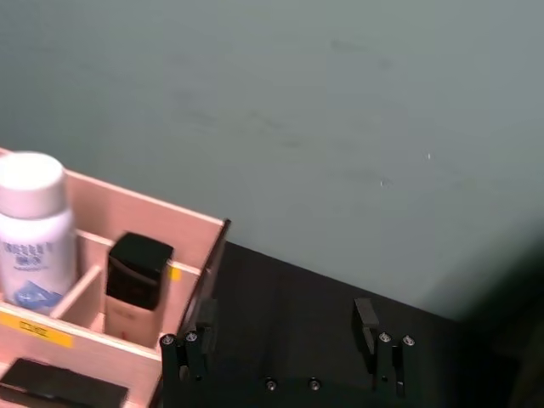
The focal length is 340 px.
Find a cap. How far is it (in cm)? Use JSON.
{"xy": [32, 189], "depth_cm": 18.5}
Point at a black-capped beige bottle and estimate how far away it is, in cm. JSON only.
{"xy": [138, 267], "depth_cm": 21.4}
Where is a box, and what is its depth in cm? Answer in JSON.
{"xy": [66, 339], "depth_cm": 20.9}
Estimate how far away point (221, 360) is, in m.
0.331
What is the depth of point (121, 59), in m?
0.398
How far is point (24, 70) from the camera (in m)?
0.427
